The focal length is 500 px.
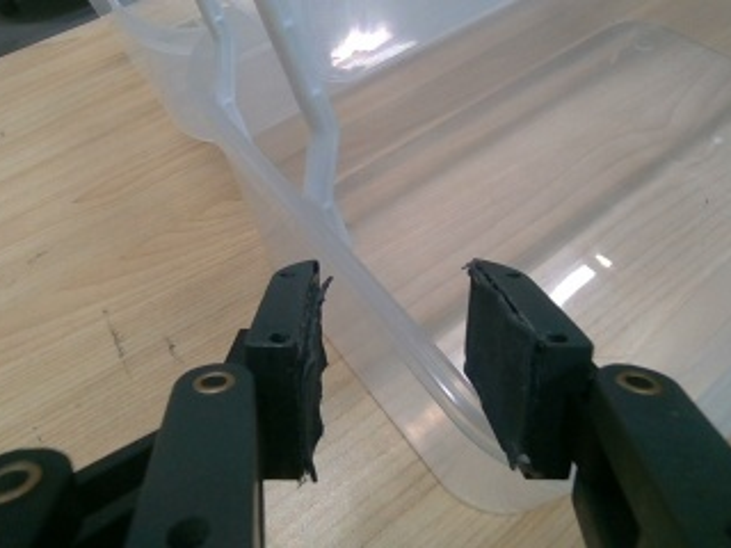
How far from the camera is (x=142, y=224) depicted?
0.260 metres

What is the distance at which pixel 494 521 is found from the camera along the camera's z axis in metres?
0.179

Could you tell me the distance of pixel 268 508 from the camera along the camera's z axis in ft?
0.601

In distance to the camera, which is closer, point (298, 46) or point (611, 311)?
point (298, 46)

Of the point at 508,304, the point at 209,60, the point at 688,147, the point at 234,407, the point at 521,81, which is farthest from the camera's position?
the point at 521,81

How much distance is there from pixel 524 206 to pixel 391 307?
0.551 feet

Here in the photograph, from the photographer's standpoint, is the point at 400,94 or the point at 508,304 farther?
the point at 400,94

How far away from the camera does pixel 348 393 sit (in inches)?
8.11

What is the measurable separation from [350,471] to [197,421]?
0.456 ft

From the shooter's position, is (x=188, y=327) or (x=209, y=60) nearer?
(x=209, y=60)

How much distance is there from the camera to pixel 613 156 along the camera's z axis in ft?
0.895

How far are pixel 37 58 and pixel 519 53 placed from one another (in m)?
0.344

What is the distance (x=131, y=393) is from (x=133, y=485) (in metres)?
0.161

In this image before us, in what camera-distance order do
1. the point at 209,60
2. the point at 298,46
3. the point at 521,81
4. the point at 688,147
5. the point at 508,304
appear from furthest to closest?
the point at 521,81 > the point at 688,147 > the point at 209,60 > the point at 298,46 > the point at 508,304

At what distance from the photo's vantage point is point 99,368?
8.50 inches

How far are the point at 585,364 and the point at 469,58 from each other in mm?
297

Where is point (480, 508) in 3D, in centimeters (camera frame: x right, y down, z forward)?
(4.2, 8.5, 18.1)

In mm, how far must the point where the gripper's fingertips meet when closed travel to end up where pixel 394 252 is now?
132

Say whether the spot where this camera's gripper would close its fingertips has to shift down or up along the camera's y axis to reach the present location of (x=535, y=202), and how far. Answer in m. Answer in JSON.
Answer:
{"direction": "up", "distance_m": 0.043}

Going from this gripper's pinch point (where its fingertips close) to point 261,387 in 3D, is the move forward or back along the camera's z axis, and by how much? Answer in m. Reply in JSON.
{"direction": "back", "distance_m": 0.036}

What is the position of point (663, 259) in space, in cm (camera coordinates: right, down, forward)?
(13.8, -0.7, 23.6)

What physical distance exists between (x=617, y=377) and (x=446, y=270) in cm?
16.6

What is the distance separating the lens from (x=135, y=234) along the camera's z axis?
0.844 ft

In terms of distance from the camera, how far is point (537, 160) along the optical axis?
274mm

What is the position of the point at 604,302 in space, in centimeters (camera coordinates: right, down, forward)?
(10.6, 1.3, 22.5)

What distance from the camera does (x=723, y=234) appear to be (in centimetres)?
24.3

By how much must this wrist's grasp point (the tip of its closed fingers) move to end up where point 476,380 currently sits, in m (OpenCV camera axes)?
(0.017, 0.015, -0.011)
